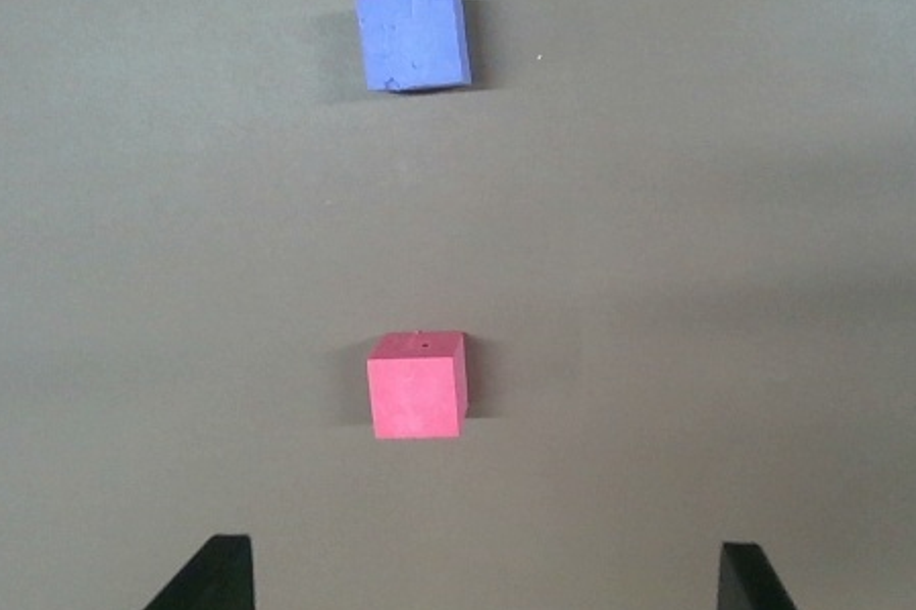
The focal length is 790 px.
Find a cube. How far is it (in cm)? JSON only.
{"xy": [415, 29], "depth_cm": 49.4}
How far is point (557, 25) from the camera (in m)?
0.544
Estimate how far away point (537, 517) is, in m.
0.629
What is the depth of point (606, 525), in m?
0.629
